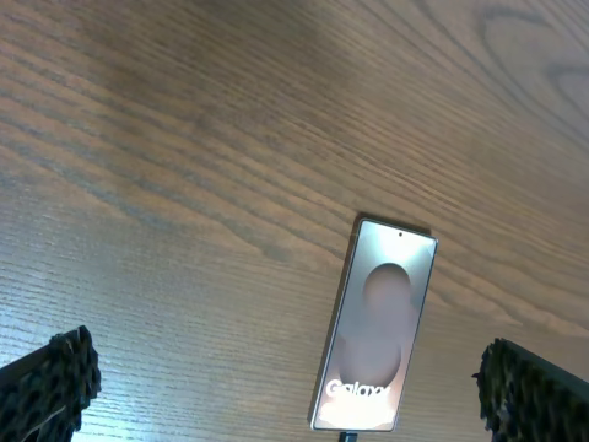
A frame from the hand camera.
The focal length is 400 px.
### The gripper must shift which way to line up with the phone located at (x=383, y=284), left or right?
Right

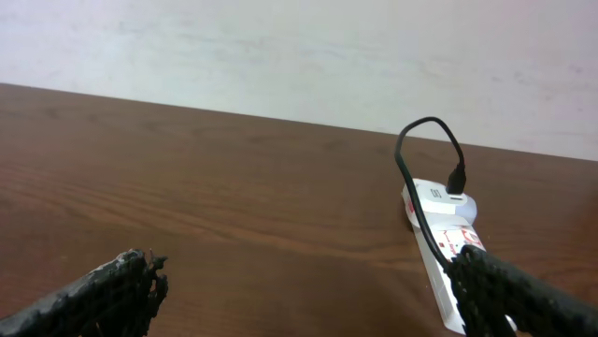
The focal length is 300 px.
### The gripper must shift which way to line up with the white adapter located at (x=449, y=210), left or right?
Right

